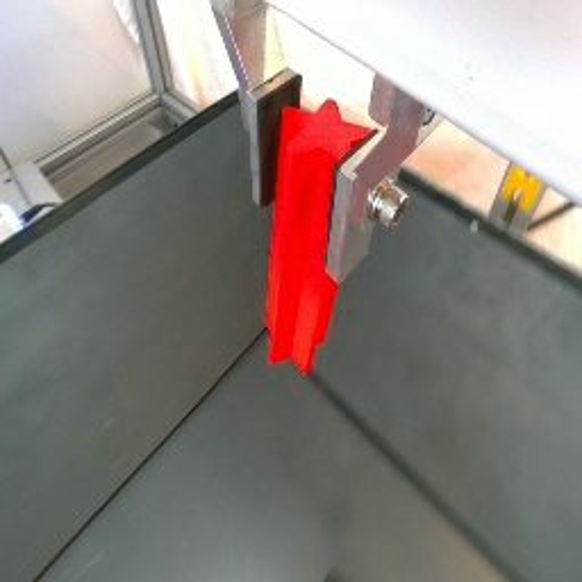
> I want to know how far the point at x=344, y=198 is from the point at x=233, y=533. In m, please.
roughly 0.341 metres
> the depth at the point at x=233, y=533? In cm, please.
roughly 36.8 centimetres
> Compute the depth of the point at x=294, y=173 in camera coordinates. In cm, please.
roughly 13.2 centimetres
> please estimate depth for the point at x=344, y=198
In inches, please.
roughly 4.2 inches
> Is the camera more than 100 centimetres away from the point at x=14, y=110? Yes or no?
no
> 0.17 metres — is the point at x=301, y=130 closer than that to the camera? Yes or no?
yes
